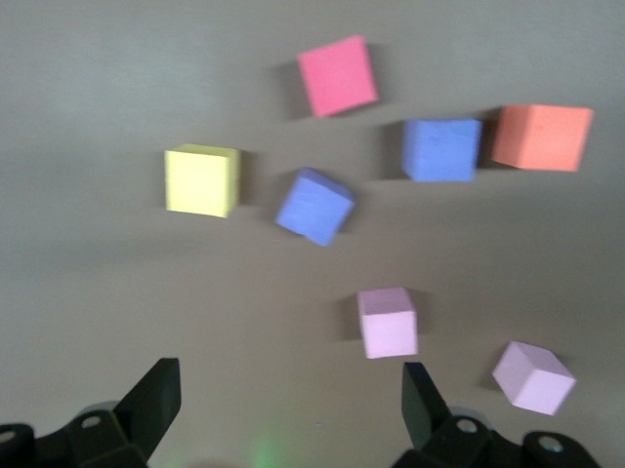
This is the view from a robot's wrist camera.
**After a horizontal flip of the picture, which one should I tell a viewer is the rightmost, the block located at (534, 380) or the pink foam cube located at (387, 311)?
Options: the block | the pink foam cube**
the pink foam cube

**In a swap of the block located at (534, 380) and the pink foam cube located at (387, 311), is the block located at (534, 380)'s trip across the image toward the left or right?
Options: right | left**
left

